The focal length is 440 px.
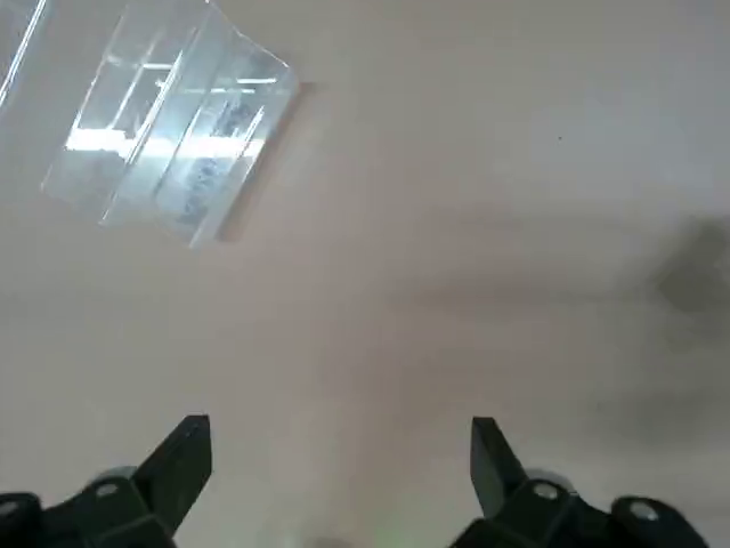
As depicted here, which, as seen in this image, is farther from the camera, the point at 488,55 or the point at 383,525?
the point at 383,525

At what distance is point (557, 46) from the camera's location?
52.6cm

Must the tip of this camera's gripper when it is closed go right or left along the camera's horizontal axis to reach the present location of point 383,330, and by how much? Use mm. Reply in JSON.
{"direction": "right", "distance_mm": 31}

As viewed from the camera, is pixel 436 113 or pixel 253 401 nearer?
pixel 436 113

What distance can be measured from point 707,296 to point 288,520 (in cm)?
68.8

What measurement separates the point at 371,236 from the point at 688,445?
566 mm

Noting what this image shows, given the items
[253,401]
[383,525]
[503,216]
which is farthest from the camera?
[383,525]

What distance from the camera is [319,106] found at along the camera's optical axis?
541mm

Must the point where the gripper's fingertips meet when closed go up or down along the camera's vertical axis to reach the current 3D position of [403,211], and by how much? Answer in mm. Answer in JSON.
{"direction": "up", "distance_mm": 139}

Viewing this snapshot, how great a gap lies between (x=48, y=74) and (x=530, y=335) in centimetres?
69.5

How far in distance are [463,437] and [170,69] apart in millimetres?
625

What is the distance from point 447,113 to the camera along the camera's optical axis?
1.784 ft

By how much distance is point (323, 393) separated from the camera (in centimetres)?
63.0

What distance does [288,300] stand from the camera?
599mm

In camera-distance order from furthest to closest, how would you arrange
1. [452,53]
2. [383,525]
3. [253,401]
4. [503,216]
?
[383,525]
[253,401]
[503,216]
[452,53]

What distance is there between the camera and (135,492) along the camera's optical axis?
98 millimetres

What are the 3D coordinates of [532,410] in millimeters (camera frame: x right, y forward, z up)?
(239, 637, -188)

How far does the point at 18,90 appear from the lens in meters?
0.533

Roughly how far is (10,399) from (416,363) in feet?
1.913

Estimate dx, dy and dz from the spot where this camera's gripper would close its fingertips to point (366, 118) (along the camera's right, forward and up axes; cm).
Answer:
(0.8, 38.9, 25.1)

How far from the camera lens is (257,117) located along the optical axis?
0.540 metres

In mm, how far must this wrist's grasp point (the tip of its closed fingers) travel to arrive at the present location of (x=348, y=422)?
510

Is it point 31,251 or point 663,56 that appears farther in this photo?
point 31,251

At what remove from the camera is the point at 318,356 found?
61.7 cm

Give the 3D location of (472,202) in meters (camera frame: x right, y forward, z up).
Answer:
(0.136, 0.569, 0.100)

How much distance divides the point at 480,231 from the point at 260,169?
0.293m

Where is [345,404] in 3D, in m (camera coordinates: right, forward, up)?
(-0.031, 0.635, -0.178)
